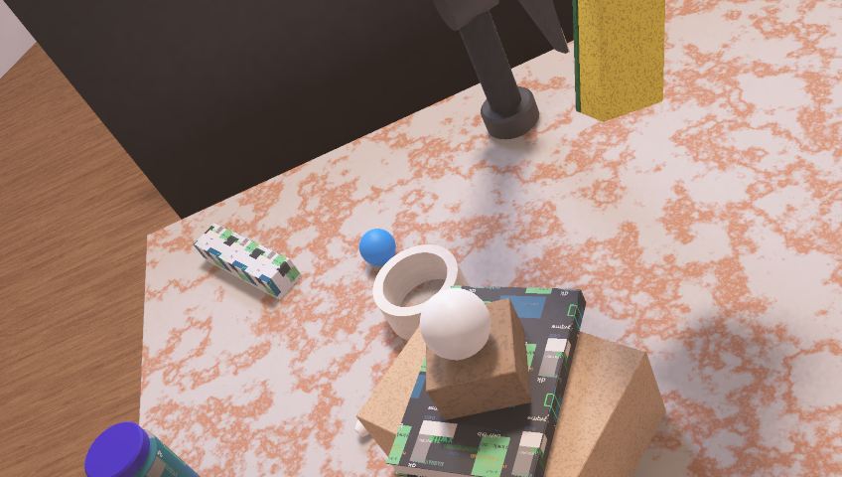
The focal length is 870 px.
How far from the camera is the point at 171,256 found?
122.7 cm

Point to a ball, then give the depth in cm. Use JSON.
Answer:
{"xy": [455, 324], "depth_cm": 66.8}

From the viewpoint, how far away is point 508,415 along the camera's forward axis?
0.710 metres

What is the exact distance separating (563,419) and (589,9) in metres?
0.329

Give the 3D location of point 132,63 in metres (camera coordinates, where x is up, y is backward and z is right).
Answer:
(0.257, -1.281, -0.423)

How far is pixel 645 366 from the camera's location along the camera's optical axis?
73.2 cm

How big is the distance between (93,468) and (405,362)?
0.301 metres

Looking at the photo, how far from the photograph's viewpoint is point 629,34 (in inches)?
27.46

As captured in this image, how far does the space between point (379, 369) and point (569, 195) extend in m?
0.299

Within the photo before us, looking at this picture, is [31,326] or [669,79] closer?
[669,79]

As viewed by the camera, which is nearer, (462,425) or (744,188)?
(462,425)

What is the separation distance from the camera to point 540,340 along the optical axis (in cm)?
74.9

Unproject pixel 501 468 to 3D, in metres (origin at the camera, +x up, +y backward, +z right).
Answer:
(-0.179, -0.680, 0.063)

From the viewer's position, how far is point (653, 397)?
760 millimetres

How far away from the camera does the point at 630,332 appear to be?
33.93 inches

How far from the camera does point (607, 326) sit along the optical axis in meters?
0.877

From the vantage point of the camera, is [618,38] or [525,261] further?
[525,261]

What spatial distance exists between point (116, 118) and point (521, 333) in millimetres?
849
